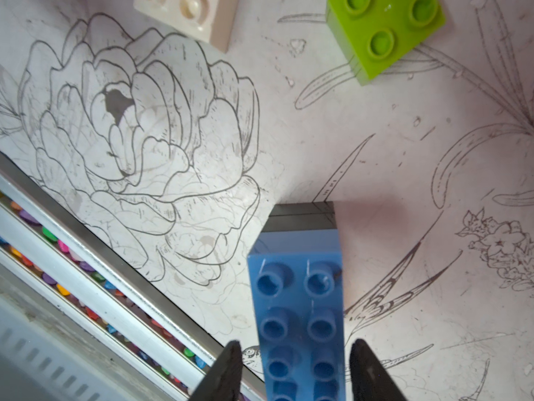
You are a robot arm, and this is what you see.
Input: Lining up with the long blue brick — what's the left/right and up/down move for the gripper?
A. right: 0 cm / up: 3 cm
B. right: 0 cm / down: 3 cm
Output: A.
